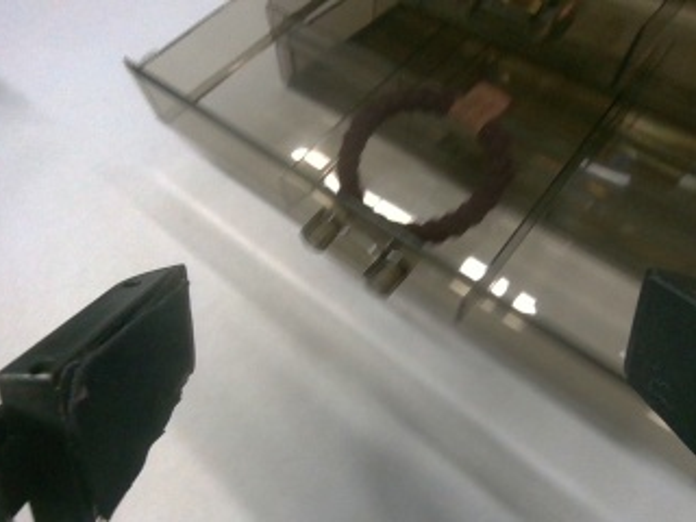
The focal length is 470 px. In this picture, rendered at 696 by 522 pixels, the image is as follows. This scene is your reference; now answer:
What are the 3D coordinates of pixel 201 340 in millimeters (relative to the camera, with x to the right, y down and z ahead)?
(-55, 30, 178)

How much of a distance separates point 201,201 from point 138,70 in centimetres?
6.0

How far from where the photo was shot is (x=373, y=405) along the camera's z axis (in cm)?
16.2

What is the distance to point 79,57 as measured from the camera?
10.90 inches

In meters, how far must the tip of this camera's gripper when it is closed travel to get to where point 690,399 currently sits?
0.060

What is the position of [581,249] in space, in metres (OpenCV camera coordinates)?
(0.096, -0.005, 0.191)

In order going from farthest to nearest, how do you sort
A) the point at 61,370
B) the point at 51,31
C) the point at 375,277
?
the point at 51,31 > the point at 375,277 > the point at 61,370

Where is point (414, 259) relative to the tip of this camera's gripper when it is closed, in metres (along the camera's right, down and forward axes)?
(0.007, -0.007, 0.019)

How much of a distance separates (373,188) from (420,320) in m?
0.069

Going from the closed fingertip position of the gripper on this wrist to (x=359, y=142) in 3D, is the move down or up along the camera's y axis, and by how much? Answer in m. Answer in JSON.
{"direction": "up", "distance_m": 0.050}

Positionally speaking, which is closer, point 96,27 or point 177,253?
point 177,253

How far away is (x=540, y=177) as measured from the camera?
0.186 meters

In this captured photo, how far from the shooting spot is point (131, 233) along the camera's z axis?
207 millimetres

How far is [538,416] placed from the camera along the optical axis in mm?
157

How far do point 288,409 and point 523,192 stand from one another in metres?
0.125

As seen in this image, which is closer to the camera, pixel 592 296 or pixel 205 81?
pixel 592 296

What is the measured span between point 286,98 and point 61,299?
143mm

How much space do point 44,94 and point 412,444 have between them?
0.262m

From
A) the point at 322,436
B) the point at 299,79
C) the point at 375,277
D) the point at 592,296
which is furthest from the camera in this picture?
the point at 299,79

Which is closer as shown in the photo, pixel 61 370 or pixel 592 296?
pixel 61 370

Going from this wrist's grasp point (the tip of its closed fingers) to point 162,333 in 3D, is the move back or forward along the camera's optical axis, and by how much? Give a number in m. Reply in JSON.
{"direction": "back", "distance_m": 0.034}

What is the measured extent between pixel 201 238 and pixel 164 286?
127 millimetres

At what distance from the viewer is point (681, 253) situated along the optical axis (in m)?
0.168

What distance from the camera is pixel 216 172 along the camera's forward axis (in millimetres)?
224

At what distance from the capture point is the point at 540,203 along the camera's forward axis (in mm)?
191

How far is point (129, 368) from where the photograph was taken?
6.9 centimetres

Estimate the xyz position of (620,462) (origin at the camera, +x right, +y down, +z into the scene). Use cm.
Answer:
(8.8, 6.5, 14.8)
